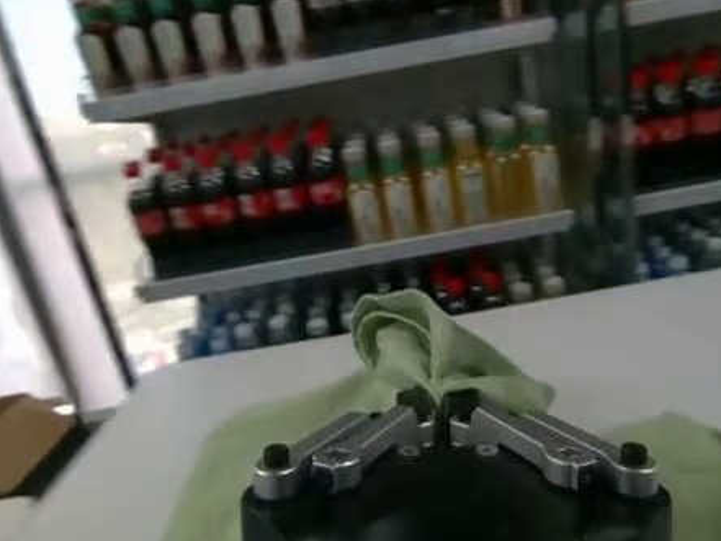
1. From this vantage point, how far off is the surface at [118, 466]?
0.445 m.
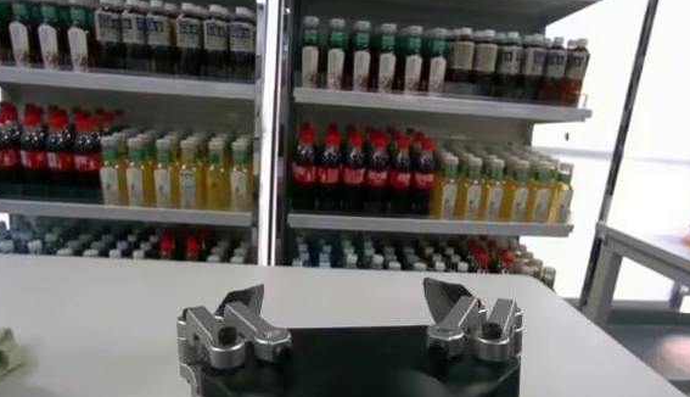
2. From this vantage point, how far off is the surface at [119, 108]?
1.403 m.
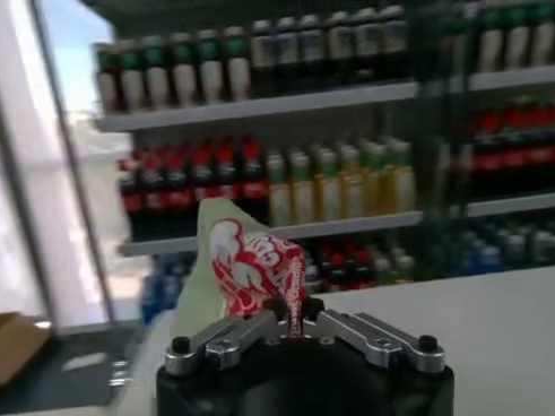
3. From this vantage point, how far off is the surface at [64, 331]?
1.926 m.
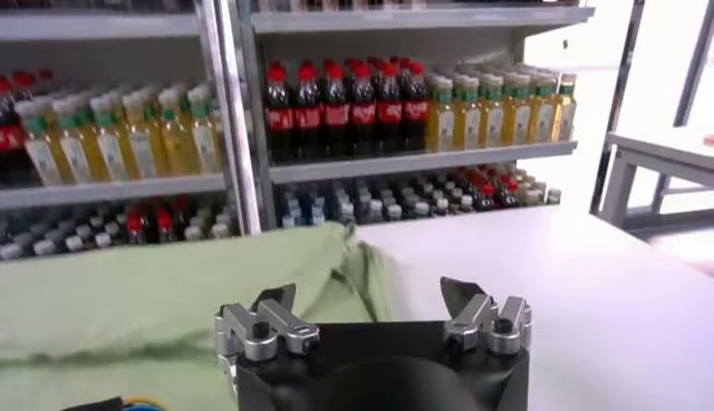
4. From this vantage point, how far off is the fabric near [167, 290]?
0.353 m.
